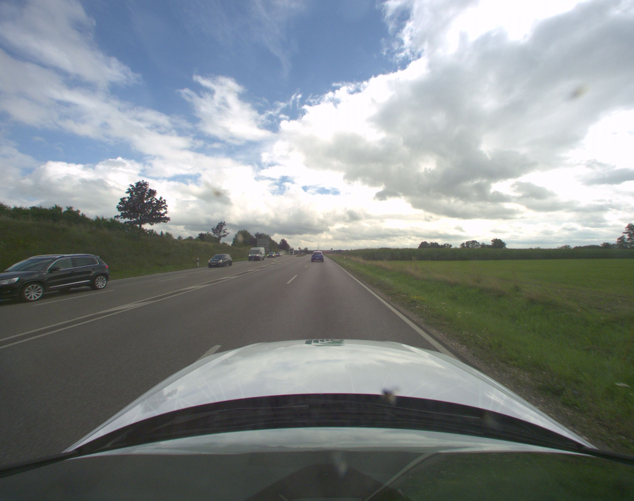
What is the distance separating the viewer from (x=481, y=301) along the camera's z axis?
25.0 feet

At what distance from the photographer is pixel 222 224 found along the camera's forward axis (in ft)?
162

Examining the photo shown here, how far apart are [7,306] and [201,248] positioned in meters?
34.2

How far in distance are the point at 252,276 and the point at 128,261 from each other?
14.9 m

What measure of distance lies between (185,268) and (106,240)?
7528 mm

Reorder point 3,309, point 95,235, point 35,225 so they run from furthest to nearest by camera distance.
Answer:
1. point 95,235
2. point 35,225
3. point 3,309

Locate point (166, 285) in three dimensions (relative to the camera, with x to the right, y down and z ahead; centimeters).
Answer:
(-770, 180, 1177)

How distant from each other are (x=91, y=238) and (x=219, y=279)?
1703cm

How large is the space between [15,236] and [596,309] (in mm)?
28987

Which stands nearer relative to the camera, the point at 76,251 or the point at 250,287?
the point at 250,287

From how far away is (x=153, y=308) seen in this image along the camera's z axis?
268 inches

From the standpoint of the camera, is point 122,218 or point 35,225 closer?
point 35,225

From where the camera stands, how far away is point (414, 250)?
47.9 m

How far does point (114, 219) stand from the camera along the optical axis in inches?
1206

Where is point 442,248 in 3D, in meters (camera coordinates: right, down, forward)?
(24.92, -0.08, 48.68)

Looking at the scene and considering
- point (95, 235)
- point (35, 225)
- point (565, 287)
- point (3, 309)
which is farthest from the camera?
point (95, 235)

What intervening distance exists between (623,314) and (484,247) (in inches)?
2164

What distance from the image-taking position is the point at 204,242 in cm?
4672

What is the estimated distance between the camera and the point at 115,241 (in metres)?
23.9

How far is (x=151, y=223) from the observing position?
29.1m

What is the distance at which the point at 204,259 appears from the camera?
1444 inches

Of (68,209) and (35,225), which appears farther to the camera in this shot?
(68,209)

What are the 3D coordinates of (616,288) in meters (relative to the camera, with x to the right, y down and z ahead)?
(11.40, 1.49, 9.16)
